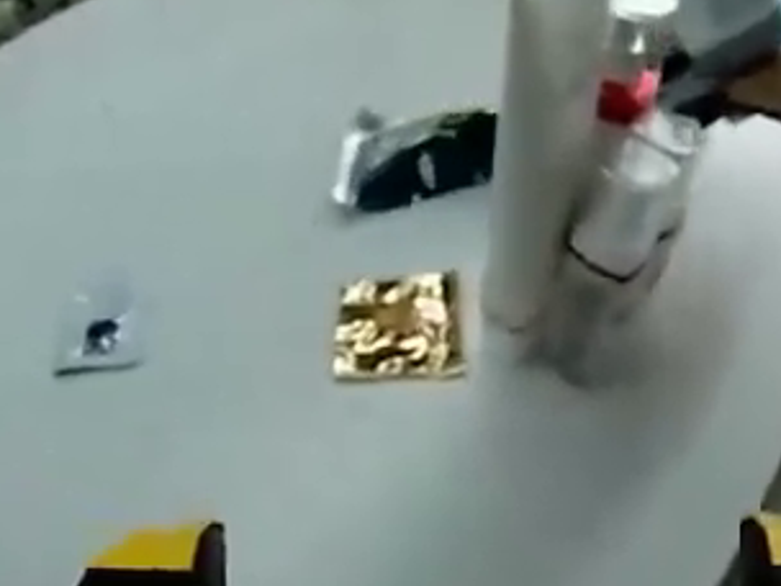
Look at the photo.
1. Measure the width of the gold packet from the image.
about 6.4 cm
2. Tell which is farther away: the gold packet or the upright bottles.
the gold packet
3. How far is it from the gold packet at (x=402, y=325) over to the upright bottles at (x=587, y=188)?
about 12.7 cm
